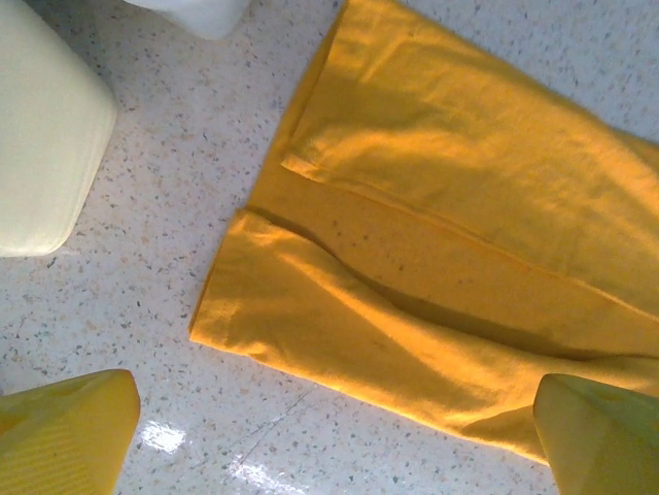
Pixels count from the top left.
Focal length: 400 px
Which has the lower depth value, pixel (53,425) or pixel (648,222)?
It looks like pixel (53,425) is nearer.
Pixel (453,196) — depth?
About 25.6 centimetres.
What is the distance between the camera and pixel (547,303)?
Roughly 25.8 centimetres.
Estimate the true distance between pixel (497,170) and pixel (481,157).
About 1.4 centimetres, straight-line.
